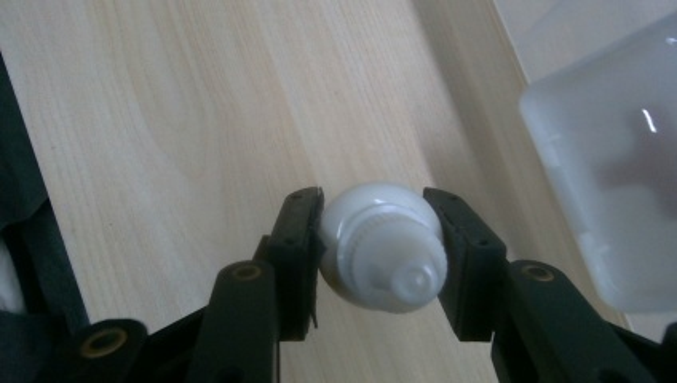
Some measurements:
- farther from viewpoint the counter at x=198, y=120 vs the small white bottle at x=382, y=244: counter
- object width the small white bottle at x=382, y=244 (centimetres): 2.7
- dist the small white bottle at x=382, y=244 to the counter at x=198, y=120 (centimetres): 11.3
